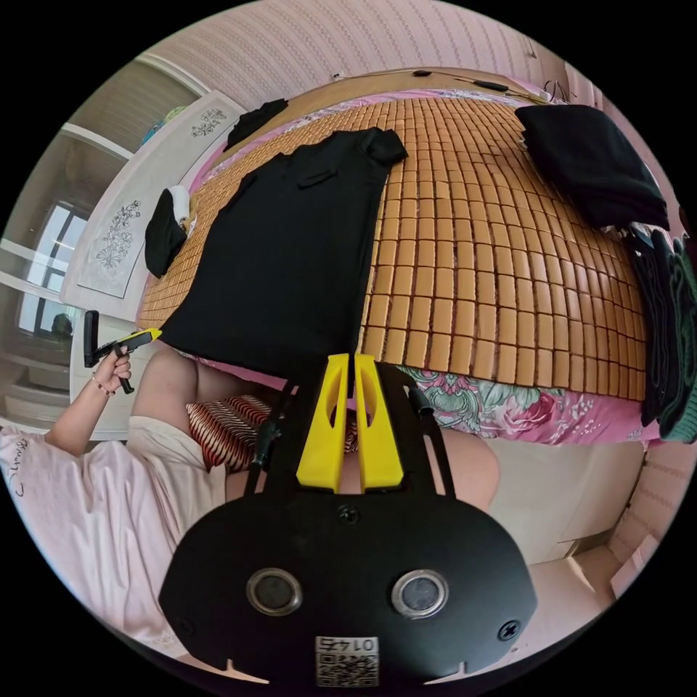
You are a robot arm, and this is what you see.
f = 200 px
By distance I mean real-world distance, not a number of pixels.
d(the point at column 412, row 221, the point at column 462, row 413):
0.280 m
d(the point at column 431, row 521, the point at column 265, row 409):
0.523 m
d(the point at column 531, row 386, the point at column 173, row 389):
0.751 m
